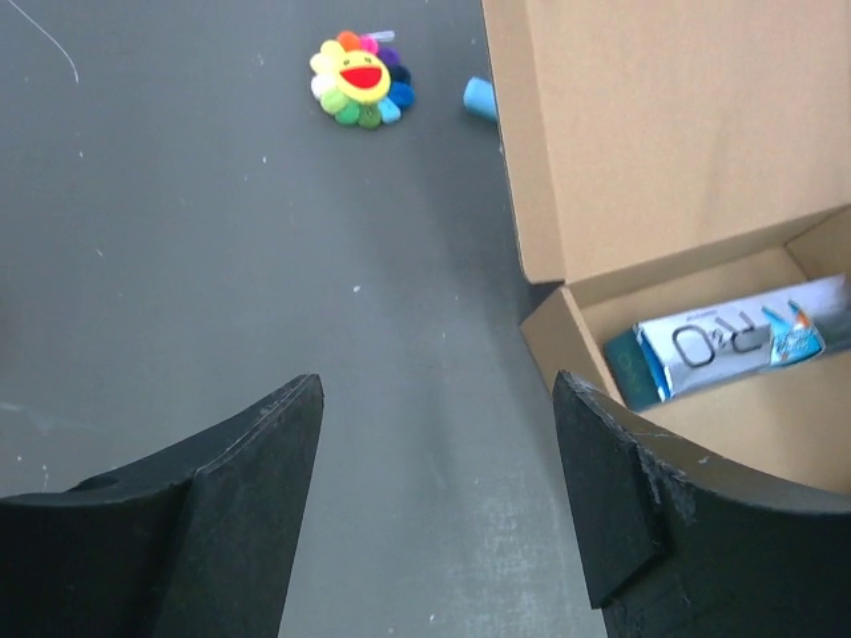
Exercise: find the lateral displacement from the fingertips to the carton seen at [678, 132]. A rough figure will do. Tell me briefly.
Approximately 0.14 m right.
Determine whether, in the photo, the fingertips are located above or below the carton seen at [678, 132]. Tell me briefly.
In the photo, the fingertips are below the carton seen at [678, 132].
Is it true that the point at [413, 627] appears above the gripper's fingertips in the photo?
No.
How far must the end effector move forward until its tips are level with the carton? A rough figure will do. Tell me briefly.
Something like 0.19 m.
